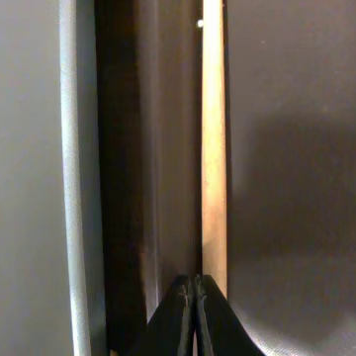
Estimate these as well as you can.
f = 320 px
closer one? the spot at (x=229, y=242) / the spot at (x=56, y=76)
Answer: the spot at (x=56, y=76)
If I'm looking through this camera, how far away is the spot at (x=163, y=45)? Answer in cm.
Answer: 9.7 cm
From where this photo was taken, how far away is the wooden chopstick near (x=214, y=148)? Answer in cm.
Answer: 9.7 cm
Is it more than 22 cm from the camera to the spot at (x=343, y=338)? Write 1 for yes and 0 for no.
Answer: 0
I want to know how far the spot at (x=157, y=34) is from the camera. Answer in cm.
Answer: 9.7 cm
